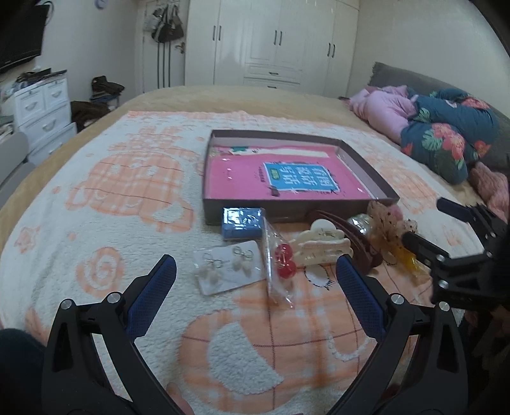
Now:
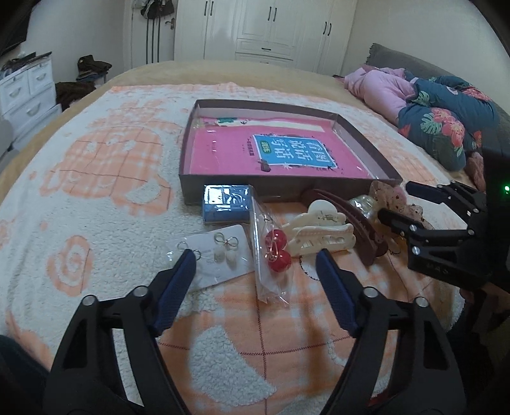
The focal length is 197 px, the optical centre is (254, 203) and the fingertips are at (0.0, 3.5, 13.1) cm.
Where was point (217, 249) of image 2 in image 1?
[235, 259]
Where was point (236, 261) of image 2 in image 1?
[251, 270]
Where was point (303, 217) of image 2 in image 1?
[306, 233]
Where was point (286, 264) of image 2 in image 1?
[291, 272]
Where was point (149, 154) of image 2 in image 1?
[171, 179]
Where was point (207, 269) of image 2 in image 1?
[226, 276]
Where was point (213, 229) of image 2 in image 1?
[231, 244]
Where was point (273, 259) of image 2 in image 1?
[281, 267]
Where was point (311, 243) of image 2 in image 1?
[314, 255]
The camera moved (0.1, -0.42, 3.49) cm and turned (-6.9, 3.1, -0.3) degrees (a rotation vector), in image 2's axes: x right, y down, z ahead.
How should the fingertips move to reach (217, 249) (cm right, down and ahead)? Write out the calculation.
In image 1: (235, 259)
Lens distortion: too large to triangulate
Depth ≈ 14.4 cm
Right of the camera ≈ -2.8 cm
Down from the camera ≈ 3.5 cm
Offset = (right, down, depth) - fingertips = (-2.8, 3.5, 14.4) - (0.0, 3.5, 13.1) = (-2.8, 0.0, 1.3) cm
If I closed now, would that point be between the fingertips? maybe
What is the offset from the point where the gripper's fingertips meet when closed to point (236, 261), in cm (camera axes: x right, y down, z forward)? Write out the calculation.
In image 1: (251, 270)
Lens distortion: too large to triangulate
Depth ≈ 14.5 cm
Right of the camera = (x - centre x) · depth / focal length = (236 - 254) · 14.5 / 197 = -1.3 cm
Down from the camera = (y - centre y) · depth / focal length = (261 - 203) · 14.5 / 197 = 4.3 cm
Offset = (right, down, depth) - fingertips = (-1.3, 4.3, 14.5) - (0.0, 3.5, 13.1) = (-1.3, 0.8, 1.4) cm
If I closed now, would that point be between the fingertips? maybe
